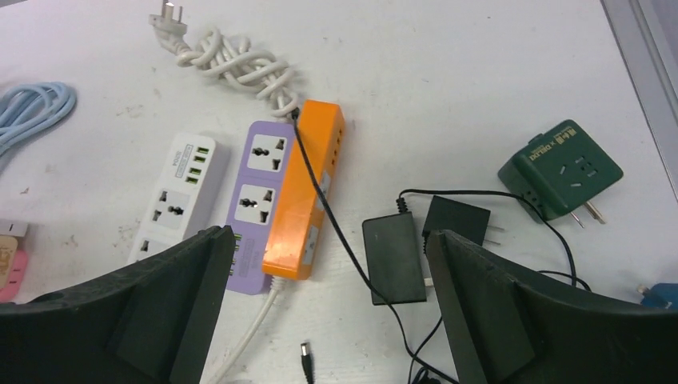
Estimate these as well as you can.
How deep is the plug at pixel x=561, y=170 relative to the fingertips, in the gripper's pointing direction? Answer: 9 centimeters
Relative to the gripper, how far over to the left or right is the white power strip at pixel x=191, y=176? Answer: 14 centimeters left
Relative to my fingertips, how far to the side is the plug at pixel x=561, y=170? Answer: 17 centimeters right
How much approach distance remains between the fingertips and the white power strip at pixel x=191, y=176? Answer: 14 centimeters
